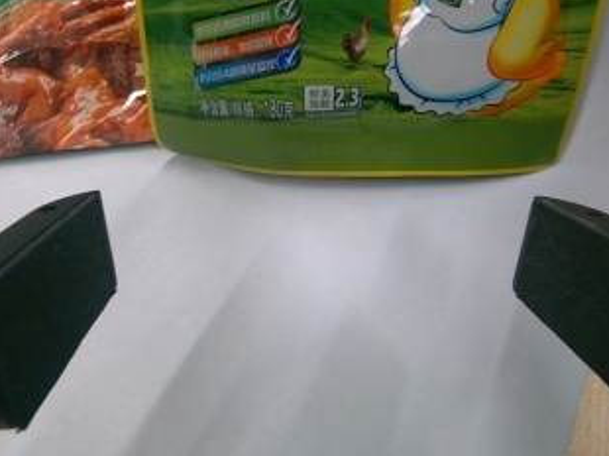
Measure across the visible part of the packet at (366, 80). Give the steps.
Real span ≈ 15.9 cm
Edges: (148, 80), (582, 80)
Span in pixels = 582 - 148 = 434 px
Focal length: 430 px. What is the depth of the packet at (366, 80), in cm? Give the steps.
Distance from the camera = focal length × real span / span in pixels = 430 × 15.9 / 434 = 15.8 cm
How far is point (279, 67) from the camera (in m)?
0.15
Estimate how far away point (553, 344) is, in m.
0.13
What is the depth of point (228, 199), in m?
0.16
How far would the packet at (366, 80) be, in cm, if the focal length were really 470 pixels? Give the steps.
Distance from the camera = focal length × real span / span in pixels = 470 × 15.9 / 434 = 17.2 cm
